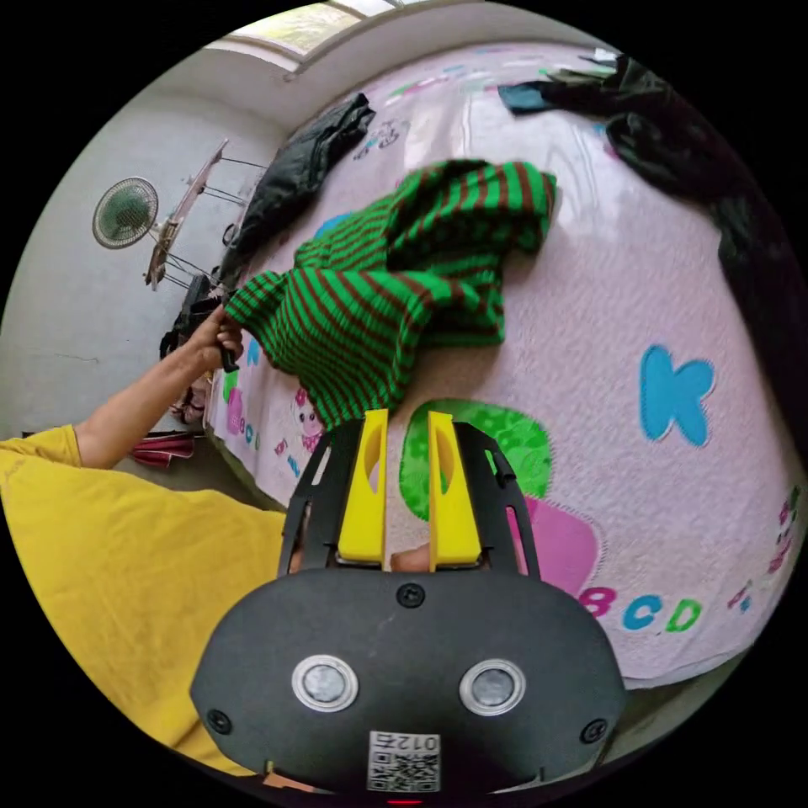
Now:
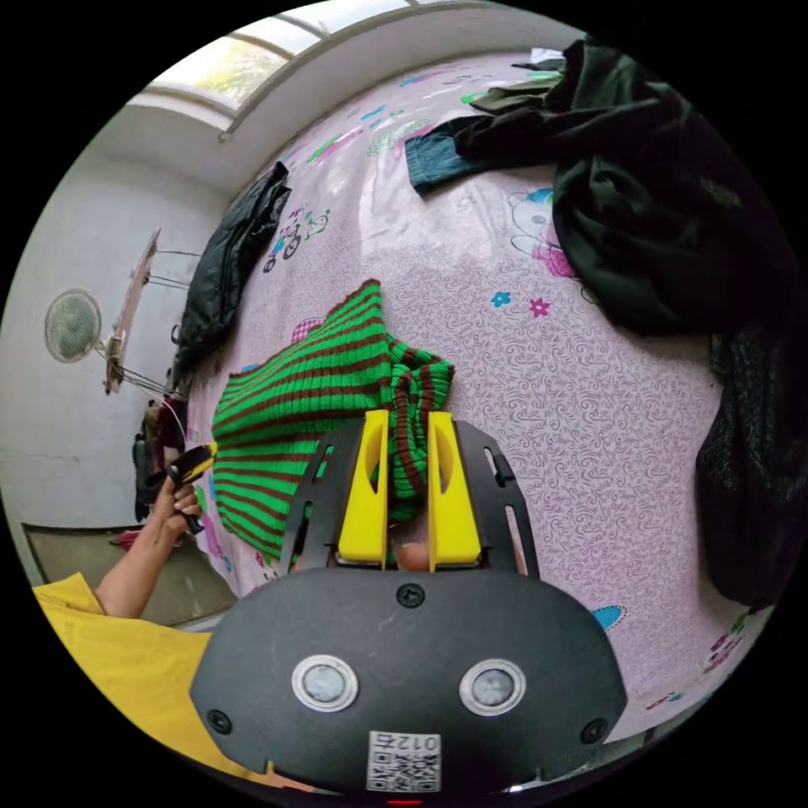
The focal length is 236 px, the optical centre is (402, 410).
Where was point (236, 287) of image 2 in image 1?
[323, 169]
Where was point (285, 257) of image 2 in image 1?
[381, 147]
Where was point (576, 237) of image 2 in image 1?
[619, 144]
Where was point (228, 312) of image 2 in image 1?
[314, 184]
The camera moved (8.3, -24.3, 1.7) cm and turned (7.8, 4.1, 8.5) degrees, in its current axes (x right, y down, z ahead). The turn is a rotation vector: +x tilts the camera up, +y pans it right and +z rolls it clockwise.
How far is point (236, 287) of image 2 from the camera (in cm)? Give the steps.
Same point in image 1: (323, 169)
Lens distortion: too large to triangulate
Depth ≈ 46.3 cm
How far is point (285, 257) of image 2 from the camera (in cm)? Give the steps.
Same point in image 1: (381, 147)
Lens distortion: too large to triangulate
Depth ≈ 41.0 cm
